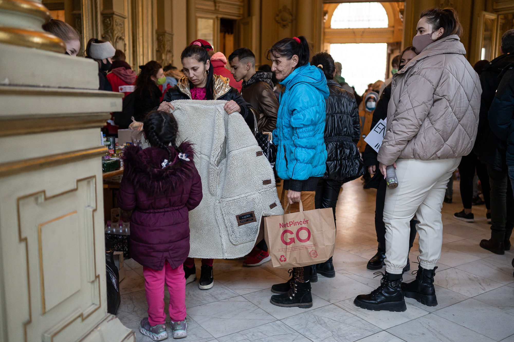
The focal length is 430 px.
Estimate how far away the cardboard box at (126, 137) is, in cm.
375.2
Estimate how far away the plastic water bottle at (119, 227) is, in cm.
350.8
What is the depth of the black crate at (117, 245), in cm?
336.7
